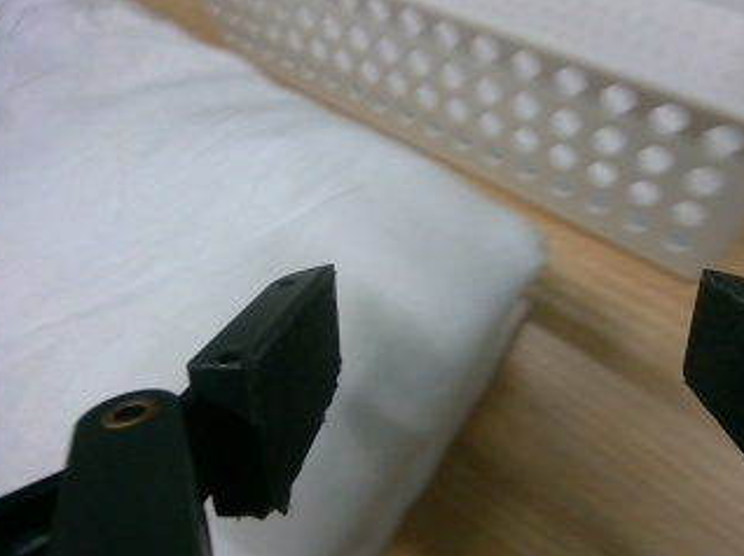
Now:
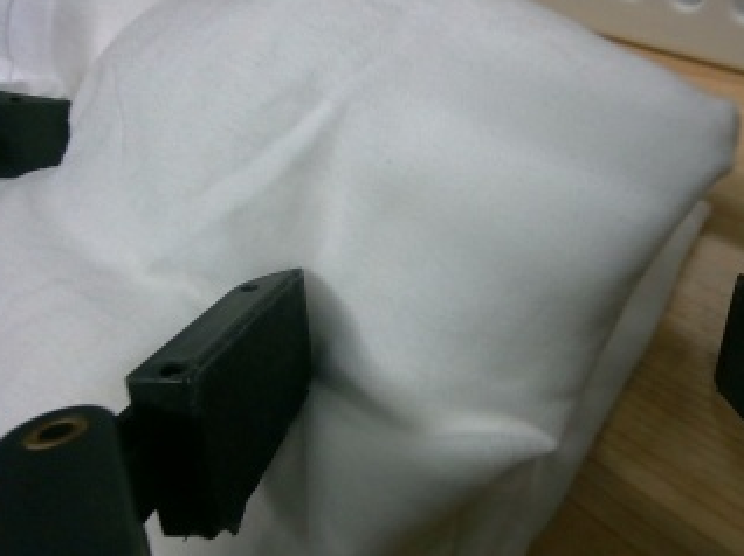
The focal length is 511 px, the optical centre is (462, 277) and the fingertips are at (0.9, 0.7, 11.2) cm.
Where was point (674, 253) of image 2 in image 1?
[508, 328]
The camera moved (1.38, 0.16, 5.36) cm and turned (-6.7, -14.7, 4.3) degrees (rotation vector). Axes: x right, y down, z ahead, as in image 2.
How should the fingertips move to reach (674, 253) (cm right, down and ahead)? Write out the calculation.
In image 1: (508, 328)
Lens distortion: small
Without the rotation = (508, 328) rotated by (6.7, 14.7, -4.3) degrees = (648, 260)
Parallax in x = 648 - 674 = -26 px
Pixels from centre = 648 - 462 = 186 px
Depth = (focal length * move right - pixels from centre * move ahead) / parallax = (511 * 1.38 - 186 * 5.36) / (-26) = (705.18 - 996.96) / (-26) = -291.78 / (-26) = 11.2 cm
Right of the camera = (x - centre x) * depth / focal length = (674 - 462) * 11.2 / 511 = 4.6 cm
Down from the camera = (y - centre y) * depth / focal length = (253 - 277) * 11.2 / 511 = -0.5 cm
Offset = (right, down, depth) - fingertips = (4.6, -0.5, 11.2) - (0.9, 0.7, 11.2) = (3.7, -1.2, 0.0) cm
Would closing now pinch that exact spot? maybe
